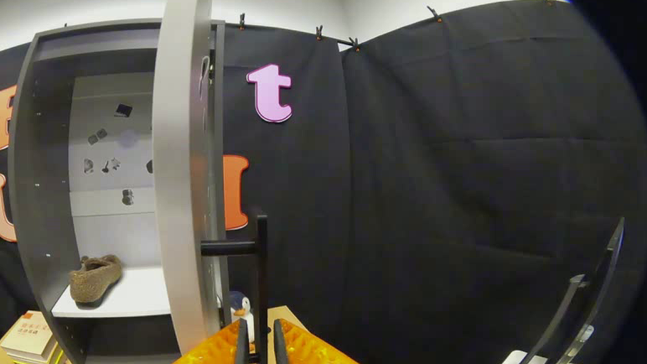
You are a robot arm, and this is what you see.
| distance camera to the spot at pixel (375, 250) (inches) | 40.3 |
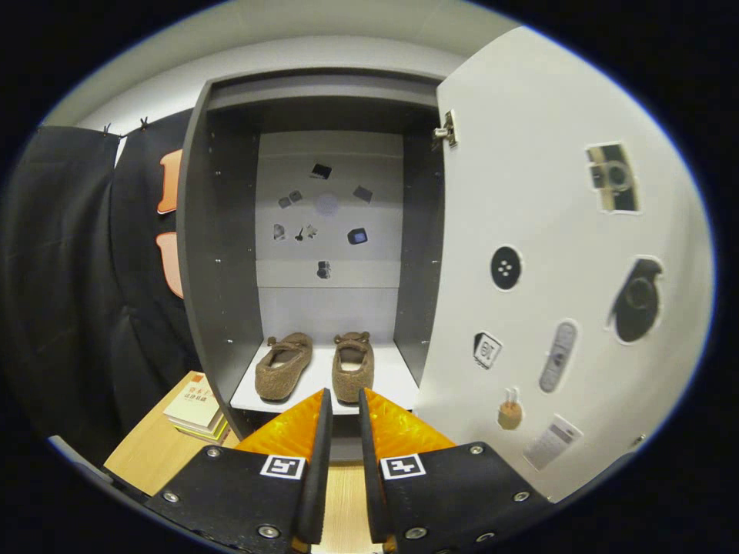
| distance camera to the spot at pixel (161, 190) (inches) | 23.7 |
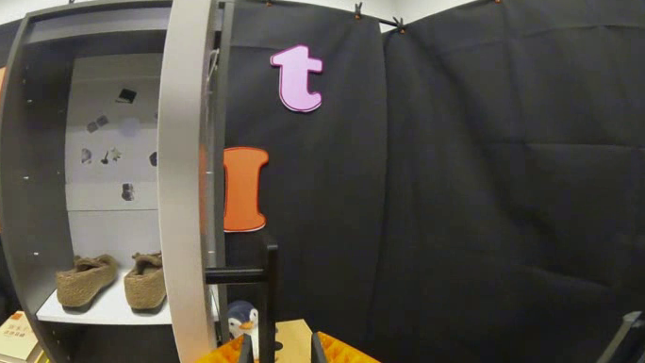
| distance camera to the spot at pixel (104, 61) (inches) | 22.0 |
